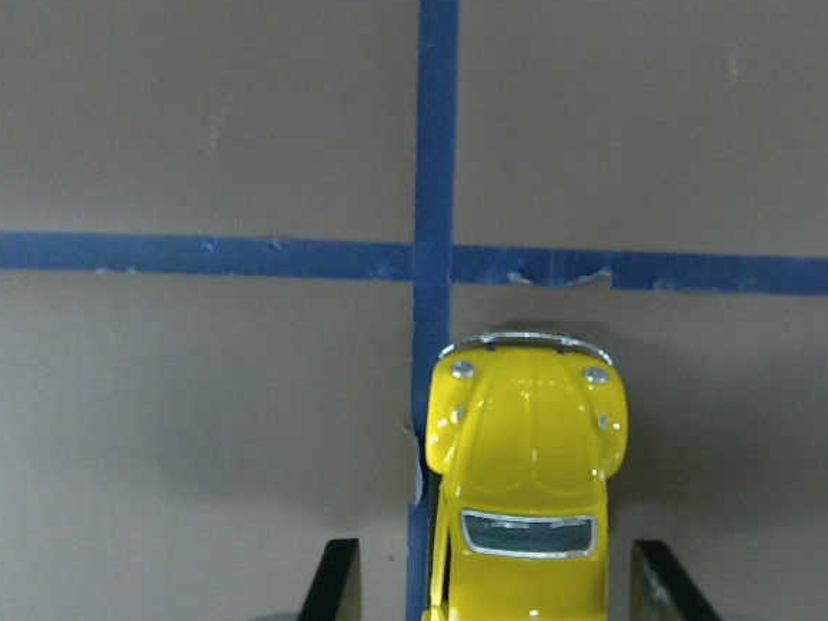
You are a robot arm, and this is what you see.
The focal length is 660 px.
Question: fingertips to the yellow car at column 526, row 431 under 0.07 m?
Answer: Yep.

